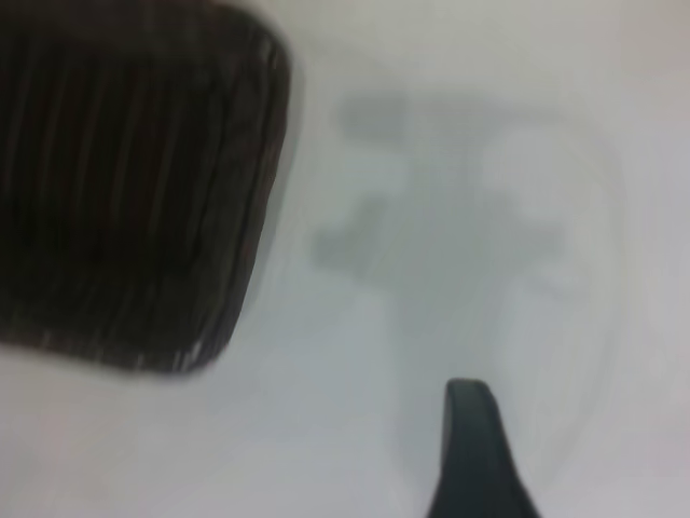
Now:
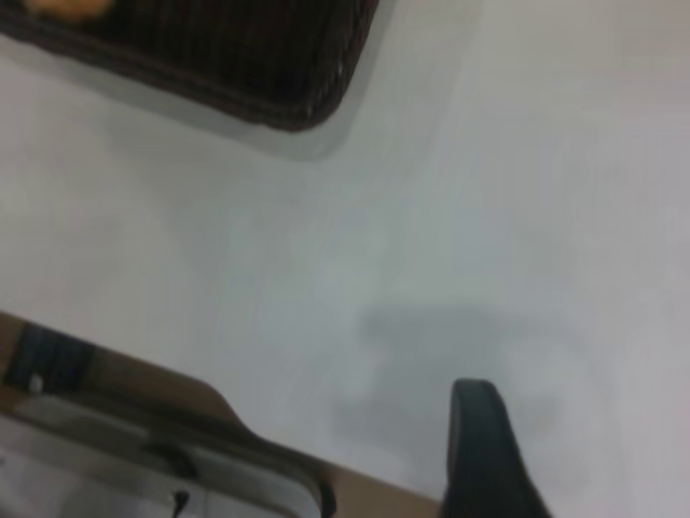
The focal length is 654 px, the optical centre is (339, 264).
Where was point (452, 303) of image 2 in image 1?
[393, 466]
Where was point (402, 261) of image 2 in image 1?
[333, 425]
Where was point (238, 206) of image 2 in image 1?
[136, 383]
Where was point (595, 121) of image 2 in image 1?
[545, 246]
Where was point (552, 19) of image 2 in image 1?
[490, 125]
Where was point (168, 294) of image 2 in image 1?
[70, 488]
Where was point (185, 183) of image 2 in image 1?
[68, 364]
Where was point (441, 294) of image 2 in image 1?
[380, 456]
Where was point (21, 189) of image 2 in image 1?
out of view
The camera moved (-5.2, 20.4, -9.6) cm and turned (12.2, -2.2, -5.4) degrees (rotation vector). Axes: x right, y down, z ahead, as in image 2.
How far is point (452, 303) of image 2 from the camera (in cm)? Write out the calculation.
In image 1: (393, 466)
Lens distortion: small
Without the rotation = (393, 466) rotated by (-12.2, 2.2, 5.4) degrees = (397, 639)
Parallax in y = 639 - 303 = 336 px
Pixels from centre = 639 - 264 = 375 px
Depth = (focal length * move down - pixels from centre * move ahead) / parallax = (654 * 20.4 - 375 * (-9.6)) / 336 = (13341.6 - (-3600)) / 336 = 16941.6 / 336 = 50.4 cm
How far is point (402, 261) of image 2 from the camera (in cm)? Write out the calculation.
In image 1: (333, 425)
Lens distortion: small
Without the rotation = (333, 425) rotated by (-12.2, 2.2, 5.4) degrees = (335, 583)
Parallax in y = 583 - 261 = 322 px
Pixels from centre = 583 - 264 = 319 px
Depth = (focal length * move down - pixels from centre * move ahead) / parallax = (654 * 20.4 - 319 * (-9.6)) / 322 = (13341.6 - (-3062.4)) / 322 = 16404 / 322 = 50.9 cm
